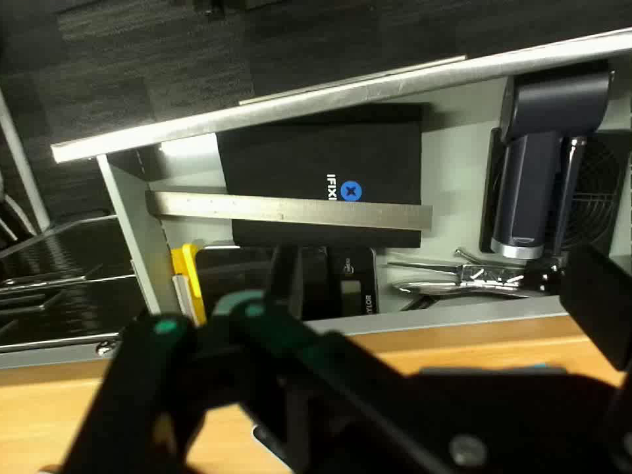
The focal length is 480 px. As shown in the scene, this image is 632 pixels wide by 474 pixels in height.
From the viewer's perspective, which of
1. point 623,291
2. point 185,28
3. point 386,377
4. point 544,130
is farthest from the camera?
point 185,28

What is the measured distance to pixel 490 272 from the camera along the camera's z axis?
1.648 feet

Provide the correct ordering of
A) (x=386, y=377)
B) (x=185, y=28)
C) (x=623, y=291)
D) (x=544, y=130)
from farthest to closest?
(x=185, y=28) → (x=544, y=130) → (x=623, y=291) → (x=386, y=377)

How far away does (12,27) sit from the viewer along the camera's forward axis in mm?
1374

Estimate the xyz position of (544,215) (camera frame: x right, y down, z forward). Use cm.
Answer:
(20.7, -1.9, 42.4)

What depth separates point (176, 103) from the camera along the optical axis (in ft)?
4.405

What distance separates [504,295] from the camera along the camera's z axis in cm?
49.2

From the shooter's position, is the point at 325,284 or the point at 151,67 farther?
the point at 151,67

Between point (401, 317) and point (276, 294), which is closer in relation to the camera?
point (276, 294)

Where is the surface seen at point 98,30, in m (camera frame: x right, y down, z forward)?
(-0.575, -0.548, 1.328)

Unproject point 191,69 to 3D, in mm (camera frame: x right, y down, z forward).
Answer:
(-326, -444, 1306)

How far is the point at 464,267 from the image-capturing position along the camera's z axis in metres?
0.507

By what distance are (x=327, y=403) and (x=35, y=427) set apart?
0.549 metres

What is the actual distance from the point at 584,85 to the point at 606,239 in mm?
175

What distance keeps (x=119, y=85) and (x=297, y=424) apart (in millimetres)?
1442

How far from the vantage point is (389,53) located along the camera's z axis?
118.1 centimetres

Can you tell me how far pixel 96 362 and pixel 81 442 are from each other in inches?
18.59

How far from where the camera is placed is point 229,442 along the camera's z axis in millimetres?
470

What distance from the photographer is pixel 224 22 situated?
125.2 centimetres

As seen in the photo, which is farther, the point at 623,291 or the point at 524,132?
the point at 524,132

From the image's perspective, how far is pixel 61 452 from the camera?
1.730ft

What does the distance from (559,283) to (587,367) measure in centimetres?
12.1

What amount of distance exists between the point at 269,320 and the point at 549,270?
17.62 inches
